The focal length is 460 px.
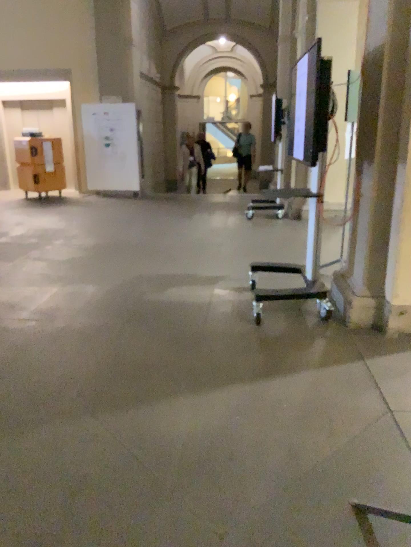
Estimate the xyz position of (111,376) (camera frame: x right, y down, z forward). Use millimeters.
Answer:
(-535, 624, 2641)

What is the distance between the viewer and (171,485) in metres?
1.81

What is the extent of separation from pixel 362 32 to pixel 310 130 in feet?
3.21

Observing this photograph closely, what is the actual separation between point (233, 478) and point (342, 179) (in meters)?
2.98

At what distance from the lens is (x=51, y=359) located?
2.85m

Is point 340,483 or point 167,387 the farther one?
point 167,387

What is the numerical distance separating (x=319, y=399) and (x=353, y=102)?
2.22 m

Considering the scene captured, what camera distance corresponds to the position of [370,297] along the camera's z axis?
320 cm

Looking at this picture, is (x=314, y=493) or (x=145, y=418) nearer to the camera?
(x=314, y=493)

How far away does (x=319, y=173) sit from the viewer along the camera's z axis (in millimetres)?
3326

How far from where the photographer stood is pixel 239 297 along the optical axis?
390 centimetres

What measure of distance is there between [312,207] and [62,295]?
87.3 inches

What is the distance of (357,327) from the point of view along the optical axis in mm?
3197

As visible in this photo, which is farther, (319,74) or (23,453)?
(319,74)

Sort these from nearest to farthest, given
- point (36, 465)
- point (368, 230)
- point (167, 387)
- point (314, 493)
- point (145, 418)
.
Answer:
point (314, 493) < point (36, 465) < point (145, 418) < point (167, 387) < point (368, 230)

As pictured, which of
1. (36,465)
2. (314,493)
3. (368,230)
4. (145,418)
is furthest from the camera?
(368,230)

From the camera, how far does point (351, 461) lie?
1931mm

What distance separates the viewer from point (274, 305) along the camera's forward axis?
12.0ft

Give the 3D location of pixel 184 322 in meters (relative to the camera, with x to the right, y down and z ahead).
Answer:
(-0.15, 0.41, 3.39)

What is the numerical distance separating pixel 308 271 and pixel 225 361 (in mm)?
1162

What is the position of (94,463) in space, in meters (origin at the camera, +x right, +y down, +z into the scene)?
(-0.46, 0.82, 1.93)

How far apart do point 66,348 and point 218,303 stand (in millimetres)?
1292

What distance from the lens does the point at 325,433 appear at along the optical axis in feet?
6.93
